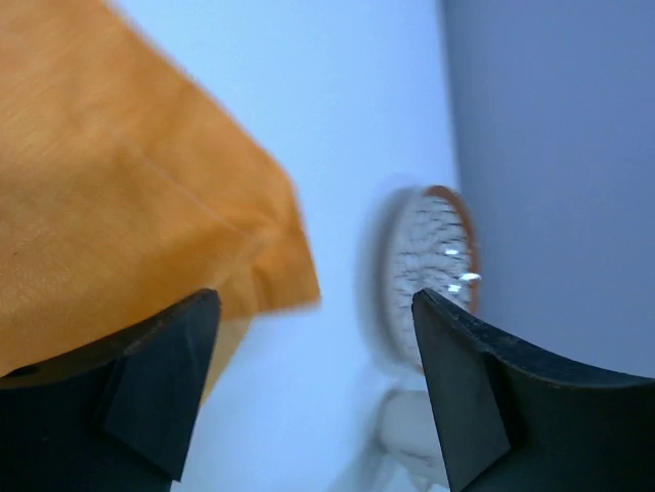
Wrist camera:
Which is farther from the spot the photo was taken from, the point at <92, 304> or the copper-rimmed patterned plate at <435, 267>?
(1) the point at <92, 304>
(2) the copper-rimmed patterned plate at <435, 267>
(2)
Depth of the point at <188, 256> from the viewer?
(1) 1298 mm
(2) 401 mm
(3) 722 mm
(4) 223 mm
(4)
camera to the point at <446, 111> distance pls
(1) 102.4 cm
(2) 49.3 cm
(2)
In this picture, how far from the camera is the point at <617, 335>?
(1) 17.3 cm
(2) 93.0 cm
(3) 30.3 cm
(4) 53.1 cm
(4)
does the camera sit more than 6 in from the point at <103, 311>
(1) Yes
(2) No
(1)
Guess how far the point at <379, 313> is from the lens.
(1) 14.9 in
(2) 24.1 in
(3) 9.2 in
(1)
